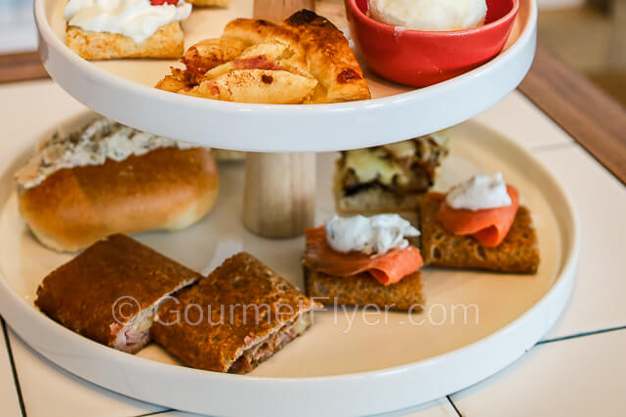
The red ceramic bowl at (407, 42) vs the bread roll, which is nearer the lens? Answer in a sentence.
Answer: The red ceramic bowl is closer.
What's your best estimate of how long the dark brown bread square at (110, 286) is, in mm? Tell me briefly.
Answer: around 71 mm
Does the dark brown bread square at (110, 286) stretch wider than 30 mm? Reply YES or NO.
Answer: YES
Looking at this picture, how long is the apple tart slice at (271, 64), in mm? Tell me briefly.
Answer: 81 mm, roughly.
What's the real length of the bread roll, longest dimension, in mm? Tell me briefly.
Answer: 93 mm or so.
